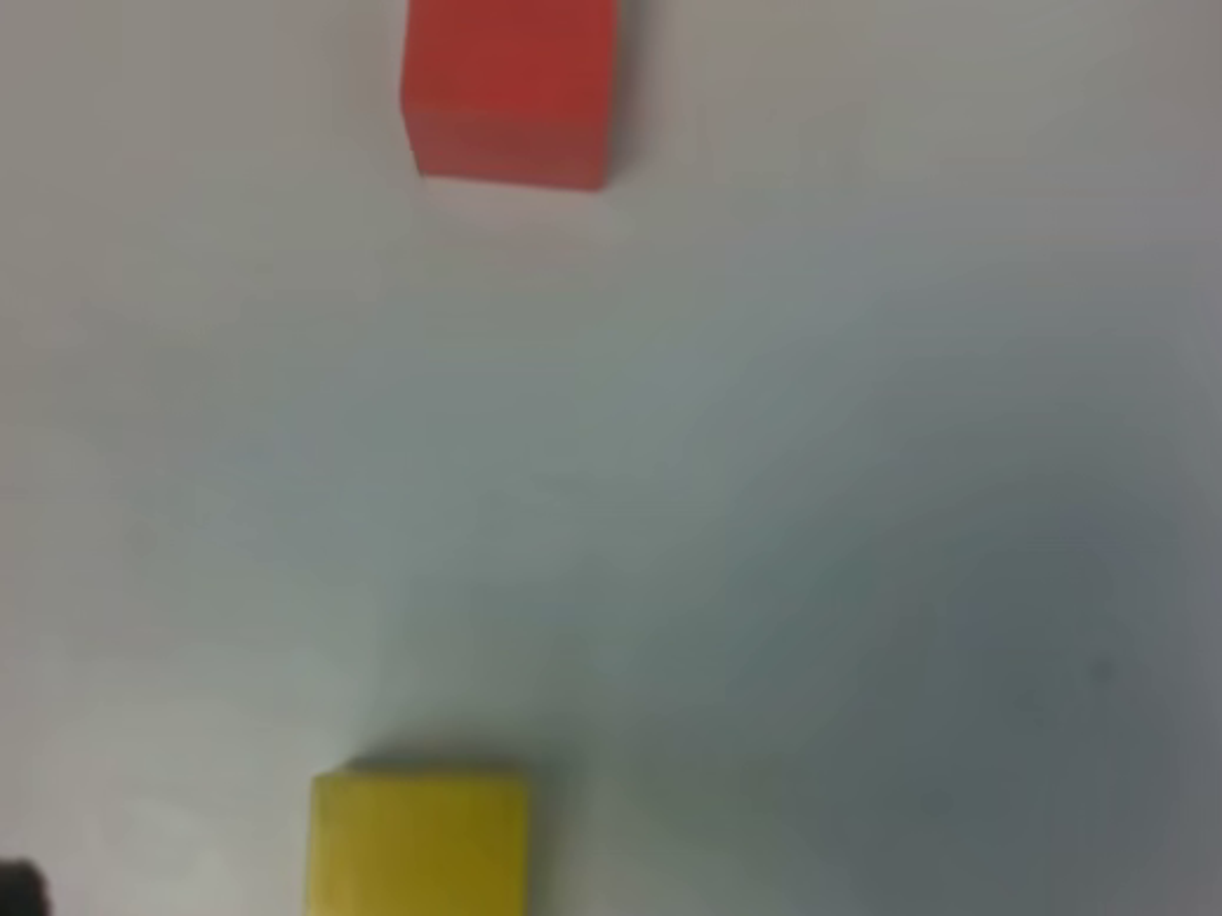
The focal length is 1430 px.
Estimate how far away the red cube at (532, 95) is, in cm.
27.4
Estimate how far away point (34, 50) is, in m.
0.32
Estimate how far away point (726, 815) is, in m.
0.31
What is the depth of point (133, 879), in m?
0.30
